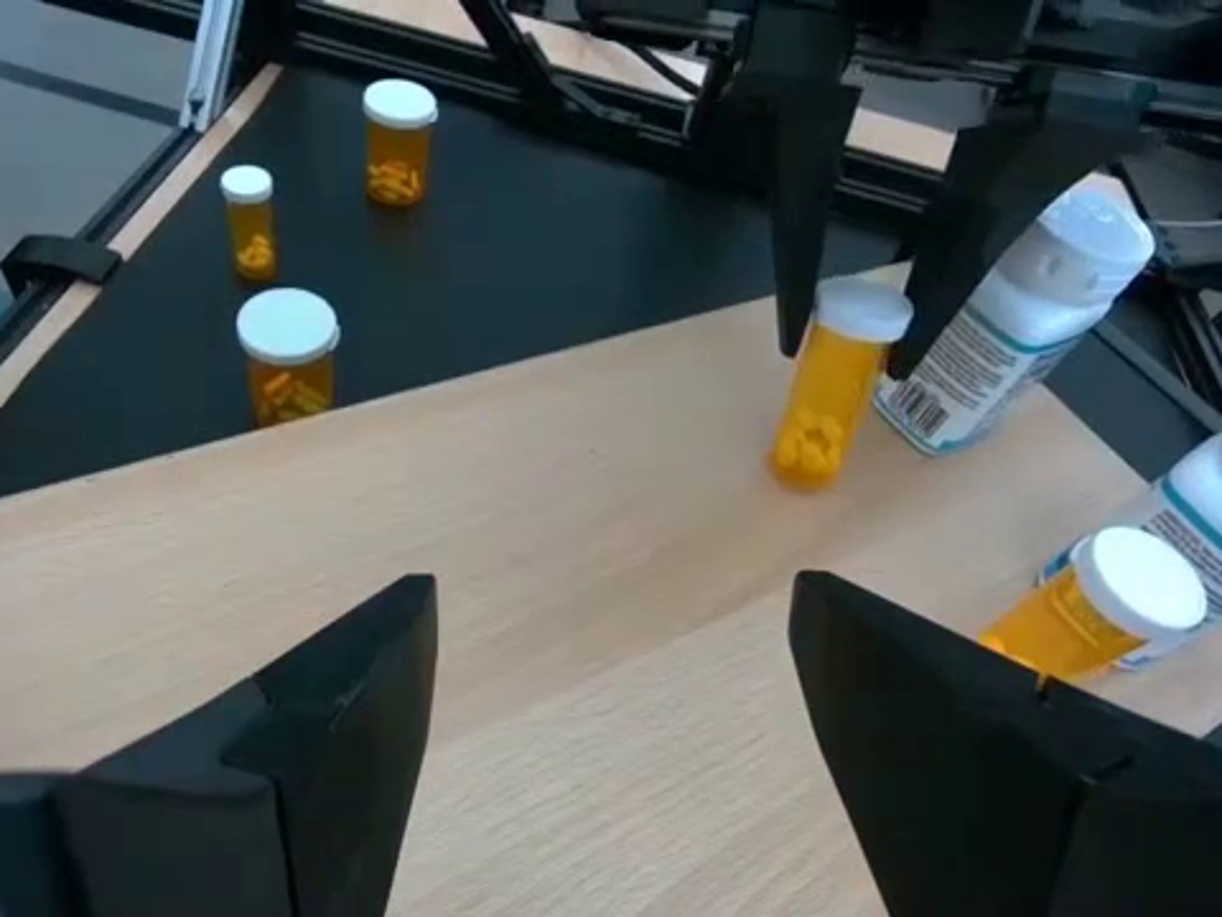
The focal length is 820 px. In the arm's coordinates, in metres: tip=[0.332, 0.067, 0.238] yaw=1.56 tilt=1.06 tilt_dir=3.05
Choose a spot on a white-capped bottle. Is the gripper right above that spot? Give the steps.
White-capped bottle: pixel (1057, 278)
Spot straight below the gripper: (514, 823)
Offset right in the image ≈ 0.144 m
Offset up in the image ≈ 0.134 m
Image right, in the arm's axes = (cos(yaw), sin(yaw)) = (cos(1.56), sin(1.56)) = (0.011, 1.000)
Image up, in the arm's axes = (-sin(yaw), cos(yaw)) = (-1.000, 0.011)
Move = offset right · image right + offset up · image up = 0.144 · (0.011, 1.000) + 0.134 · (-1.000, 0.011) = (-0.132, 0.145) m
New position = tip + move = (0.332, 0.067) + (-0.132, 0.145) = (0.200, 0.212) m
Length of the move = √((-0.132)² + 0.145²) = 0.196 m
Lined up (within 0.02 m)? 0.196 ≥ 0.02, so no
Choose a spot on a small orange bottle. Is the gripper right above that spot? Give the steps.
Small orange bottle: pixel (866, 309)
Spot straight below the gripper: (514, 823)
Offset right in the image ≈ 0.088 m
Offset up in the image ≈ 0.123 m
Image right, in the arm's axes = (cos(yaw), sin(yaw)) = (cos(1.56), sin(1.56)) = (0.011, 1.000)
Image up, in the arm's axes = (-sin(yaw), cos(yaw)) = (-1.000, 0.011)
Move = offset right · image right + offset up · image up = 0.088 · (0.011, 1.000) + 0.123 · (-1.000, 0.011) = (-0.122, 0.089) m
New position = tip + move = (0.332, 0.067) + (-0.122, 0.089) = (0.210, 0.156) m
Length of the move = √((-0.122)² + 0.089²) = 0.151 m
Lined up (within 0.02 m)? 0.151 ≥ 0.02, so no
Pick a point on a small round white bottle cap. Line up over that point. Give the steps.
Small round white bottle cap: pixel (288, 332)
Spot straight below the gripper: (514, 823)
Offset right in the image ≈ -0.101 m
Offset up in the image ≈ 0.232 m
Image right, in the arm's axes = (cos(yaw), sin(yaw)) = (cos(1.56), sin(1.56)) = (0.011, 1.000)
Image up, in the arm's axes = (-sin(yaw), cos(yaw)) = (-1.000, 0.011)
Move = offset right · image right + offset up · image up = -0.101 · (0.011, 1.000) + 0.232 · (-1.000, 0.011) = (-0.233, -0.098) m
New position = tip + move = (0.332, 0.067) + (-0.233, -0.098) = (0.099, -0.031) m
Length of the move = √((-0.233)² + (-0.098)²) = 0.253 m
Already lined up (within 0.02 m)? 0.253 ≥ 0.02, so no
